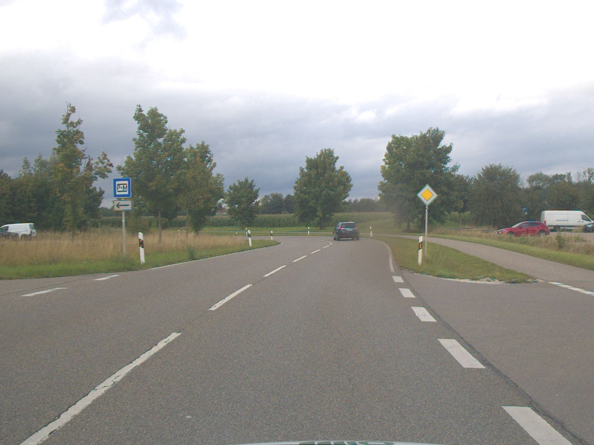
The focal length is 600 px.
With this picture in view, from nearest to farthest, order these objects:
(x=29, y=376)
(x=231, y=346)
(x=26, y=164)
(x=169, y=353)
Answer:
1. (x=29, y=376)
2. (x=169, y=353)
3. (x=231, y=346)
4. (x=26, y=164)

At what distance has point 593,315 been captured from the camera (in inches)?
388

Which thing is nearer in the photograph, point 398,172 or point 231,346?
point 231,346

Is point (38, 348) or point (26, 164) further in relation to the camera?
point (26, 164)

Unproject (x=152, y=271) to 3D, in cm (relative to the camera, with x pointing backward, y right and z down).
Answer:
(-1679, -401, 129)

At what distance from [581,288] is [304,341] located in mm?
9025

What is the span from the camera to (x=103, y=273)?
16122mm

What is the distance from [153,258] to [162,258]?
45 centimetres

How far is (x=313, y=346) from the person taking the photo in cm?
717

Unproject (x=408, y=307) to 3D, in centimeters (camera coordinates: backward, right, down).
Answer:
(-1071, 201, 146)

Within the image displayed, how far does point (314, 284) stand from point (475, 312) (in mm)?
4698

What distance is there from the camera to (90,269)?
17.0 meters

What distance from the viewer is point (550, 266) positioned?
2078 cm

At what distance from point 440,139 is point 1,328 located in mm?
62988

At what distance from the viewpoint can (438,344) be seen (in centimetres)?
742

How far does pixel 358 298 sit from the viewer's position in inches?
462

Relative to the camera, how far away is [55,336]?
7.53 metres

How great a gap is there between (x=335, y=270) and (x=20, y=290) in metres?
8.89

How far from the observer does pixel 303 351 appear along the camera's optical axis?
6935 mm

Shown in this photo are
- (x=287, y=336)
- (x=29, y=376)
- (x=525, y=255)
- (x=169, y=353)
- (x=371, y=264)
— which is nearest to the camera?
(x=29, y=376)

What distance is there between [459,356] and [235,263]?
1415 centimetres

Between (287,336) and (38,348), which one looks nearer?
(38,348)

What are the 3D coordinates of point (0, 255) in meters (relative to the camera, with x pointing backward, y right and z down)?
(-19.80, -9.64, 1.02)
